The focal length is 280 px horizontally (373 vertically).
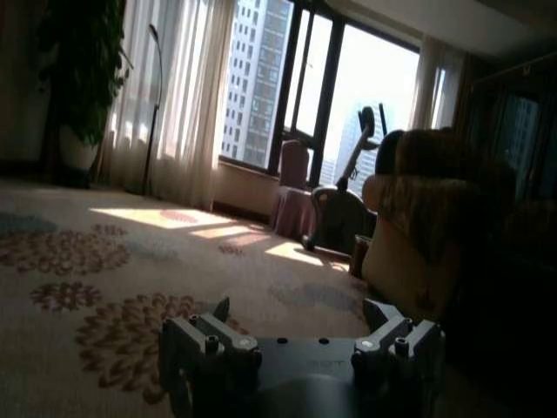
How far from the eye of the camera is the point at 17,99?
97.95 inches

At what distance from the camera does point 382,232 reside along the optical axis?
6.593ft

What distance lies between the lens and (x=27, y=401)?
62.5cm

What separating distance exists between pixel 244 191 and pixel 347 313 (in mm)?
2340

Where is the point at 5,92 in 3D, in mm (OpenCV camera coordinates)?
(-2324, -756, 2368)

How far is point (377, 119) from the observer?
3.939 meters

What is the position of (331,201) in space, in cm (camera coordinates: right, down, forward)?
(52.5, -9.0, 303.0)

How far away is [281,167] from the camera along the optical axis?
364.5 cm

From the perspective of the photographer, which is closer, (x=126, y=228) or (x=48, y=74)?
(x=126, y=228)

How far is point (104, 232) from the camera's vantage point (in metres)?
1.733

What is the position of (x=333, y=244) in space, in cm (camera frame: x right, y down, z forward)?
(55.9, 25.6, 306.1)

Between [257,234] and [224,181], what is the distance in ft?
3.292

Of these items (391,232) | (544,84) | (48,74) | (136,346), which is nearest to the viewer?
(136,346)

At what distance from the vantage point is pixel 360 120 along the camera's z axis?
3211 millimetres

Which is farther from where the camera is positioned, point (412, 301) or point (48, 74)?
point (48, 74)

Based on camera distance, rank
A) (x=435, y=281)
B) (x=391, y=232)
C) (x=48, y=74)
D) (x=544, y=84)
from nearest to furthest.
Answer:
(x=435, y=281), (x=391, y=232), (x=48, y=74), (x=544, y=84)

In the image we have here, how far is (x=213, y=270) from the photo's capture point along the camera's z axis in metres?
1.649

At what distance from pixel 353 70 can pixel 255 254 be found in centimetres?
274.5

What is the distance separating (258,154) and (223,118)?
22.92 inches

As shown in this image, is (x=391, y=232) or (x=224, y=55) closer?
(x=391, y=232)

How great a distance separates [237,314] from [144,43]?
3103mm

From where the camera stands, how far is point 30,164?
2757 mm

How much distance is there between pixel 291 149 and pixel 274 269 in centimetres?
195.0
